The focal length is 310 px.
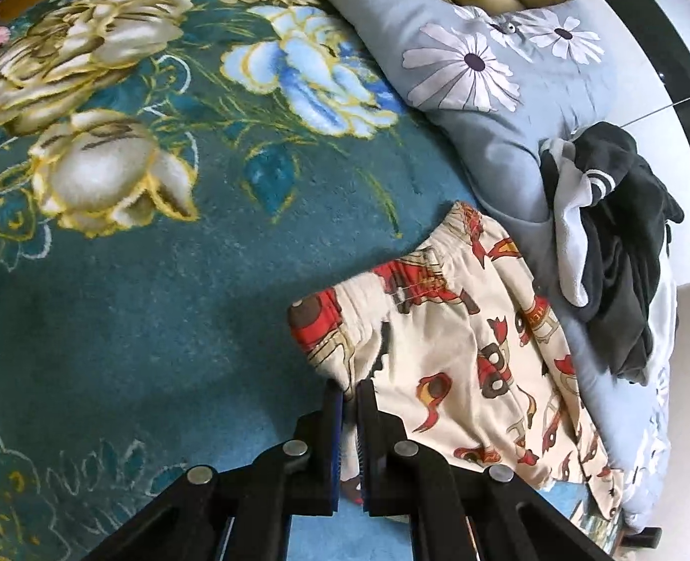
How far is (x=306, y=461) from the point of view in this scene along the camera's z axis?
70 millimetres

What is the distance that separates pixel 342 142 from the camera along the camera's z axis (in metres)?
0.21

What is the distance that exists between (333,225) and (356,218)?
1.8 centimetres

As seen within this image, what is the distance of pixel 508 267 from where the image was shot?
22.7 centimetres

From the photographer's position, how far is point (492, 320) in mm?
206

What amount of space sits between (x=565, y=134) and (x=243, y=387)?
495 millimetres

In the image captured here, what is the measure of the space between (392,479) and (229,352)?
0.344 feet

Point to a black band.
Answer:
(679, 54)

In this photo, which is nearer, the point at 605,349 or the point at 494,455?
the point at 494,455

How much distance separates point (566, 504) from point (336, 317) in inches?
17.95

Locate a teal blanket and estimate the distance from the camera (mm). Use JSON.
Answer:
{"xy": [149, 304], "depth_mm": 130}

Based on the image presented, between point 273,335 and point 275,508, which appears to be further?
point 273,335

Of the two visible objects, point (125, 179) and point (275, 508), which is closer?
point (275, 508)

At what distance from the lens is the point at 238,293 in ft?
0.50

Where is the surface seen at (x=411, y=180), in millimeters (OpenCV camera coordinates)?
(54, -81, 238)

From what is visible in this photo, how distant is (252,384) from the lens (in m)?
0.14

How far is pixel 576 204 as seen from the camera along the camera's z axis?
0.22 metres

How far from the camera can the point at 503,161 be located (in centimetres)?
23.8

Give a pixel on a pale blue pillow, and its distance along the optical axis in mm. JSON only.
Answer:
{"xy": [469, 103], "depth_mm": 231}

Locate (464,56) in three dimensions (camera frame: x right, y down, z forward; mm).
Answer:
(115, -223, 227)
